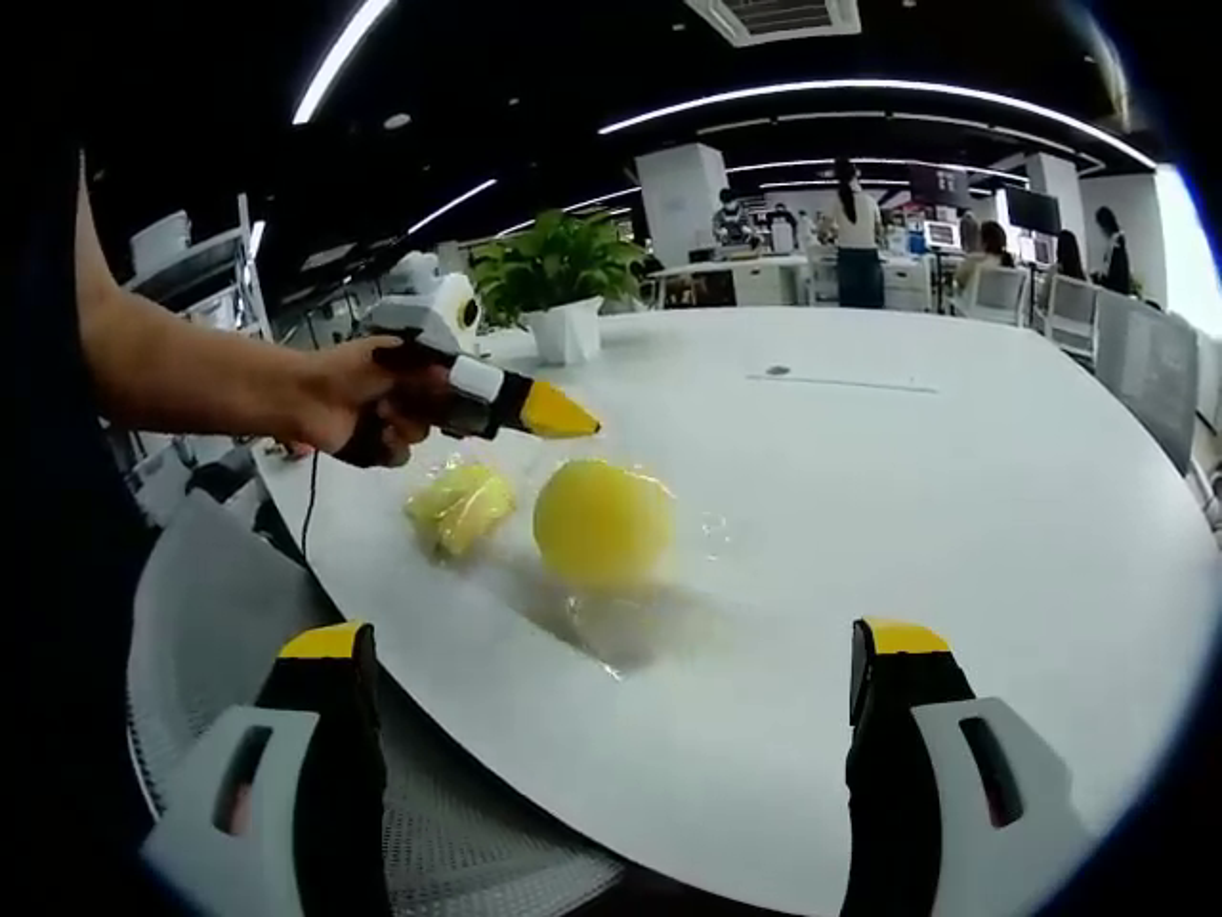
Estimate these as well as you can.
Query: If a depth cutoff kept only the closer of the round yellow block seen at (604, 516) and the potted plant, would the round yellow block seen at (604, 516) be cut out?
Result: no
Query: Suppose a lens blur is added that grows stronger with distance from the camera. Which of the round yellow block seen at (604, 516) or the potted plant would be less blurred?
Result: the round yellow block
